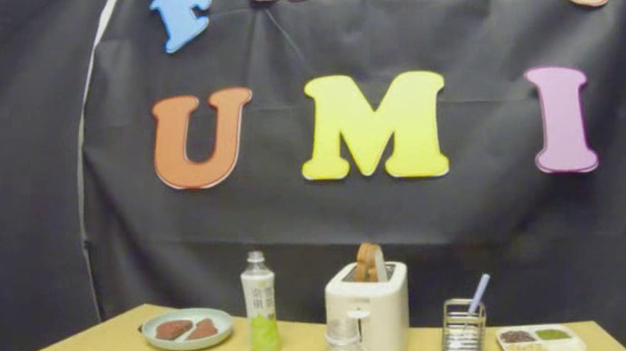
At which pixel can you see the white sectioned dish, and how far away, in meters? Not visible? Then just say skip.
Answer: column 541, row 343, 0.507m
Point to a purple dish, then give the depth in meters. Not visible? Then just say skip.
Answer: skip
Locate a white toaster and estimate the distance from the camera (meters). Not visible? Then just say skip.
Answer: column 370, row 308, 0.532m
